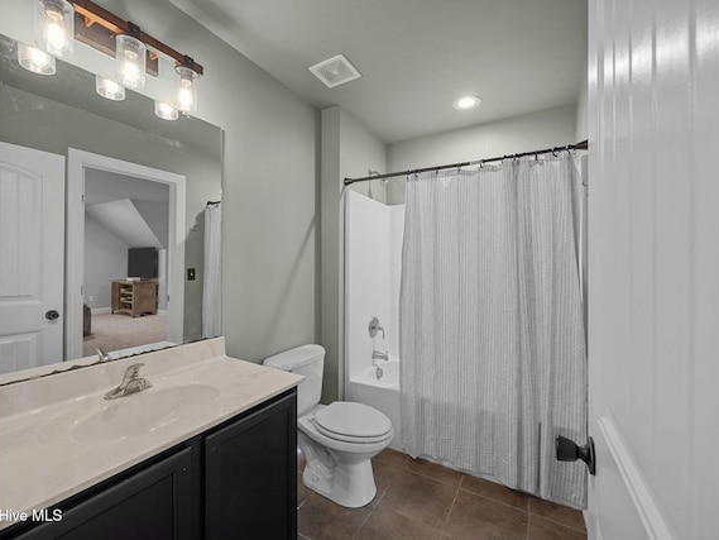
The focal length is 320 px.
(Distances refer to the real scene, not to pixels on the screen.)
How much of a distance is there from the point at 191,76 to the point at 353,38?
0.88 m

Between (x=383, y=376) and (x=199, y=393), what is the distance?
5.76 feet

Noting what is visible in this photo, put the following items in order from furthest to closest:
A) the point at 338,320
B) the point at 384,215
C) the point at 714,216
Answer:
the point at 384,215 → the point at 338,320 → the point at 714,216

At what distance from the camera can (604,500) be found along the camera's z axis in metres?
0.65

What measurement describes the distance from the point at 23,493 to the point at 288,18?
2.04m

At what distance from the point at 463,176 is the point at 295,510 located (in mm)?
2041

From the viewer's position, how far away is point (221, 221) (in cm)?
170

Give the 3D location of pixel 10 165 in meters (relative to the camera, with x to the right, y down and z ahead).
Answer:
(-1.13, -0.34, 1.00)

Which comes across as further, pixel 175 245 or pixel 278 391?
pixel 175 245

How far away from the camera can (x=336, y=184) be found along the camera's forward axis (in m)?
2.42

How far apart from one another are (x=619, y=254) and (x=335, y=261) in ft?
6.53

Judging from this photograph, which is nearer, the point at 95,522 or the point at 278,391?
the point at 95,522

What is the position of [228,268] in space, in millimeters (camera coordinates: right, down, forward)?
(-742, -8, 1760)

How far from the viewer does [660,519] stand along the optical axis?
0.39 m

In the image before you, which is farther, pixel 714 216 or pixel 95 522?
pixel 95 522

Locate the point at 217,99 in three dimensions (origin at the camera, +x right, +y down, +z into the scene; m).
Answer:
(-0.78, -0.93, 1.71)

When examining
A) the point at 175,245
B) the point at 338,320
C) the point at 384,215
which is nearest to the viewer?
the point at 175,245

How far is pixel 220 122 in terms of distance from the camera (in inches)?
67.7

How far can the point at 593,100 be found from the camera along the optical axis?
74cm

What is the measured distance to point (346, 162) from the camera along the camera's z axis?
2.52 meters

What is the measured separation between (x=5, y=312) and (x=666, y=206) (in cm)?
165

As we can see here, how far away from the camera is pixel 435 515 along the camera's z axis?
5.61 ft

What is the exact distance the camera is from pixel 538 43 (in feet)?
5.94
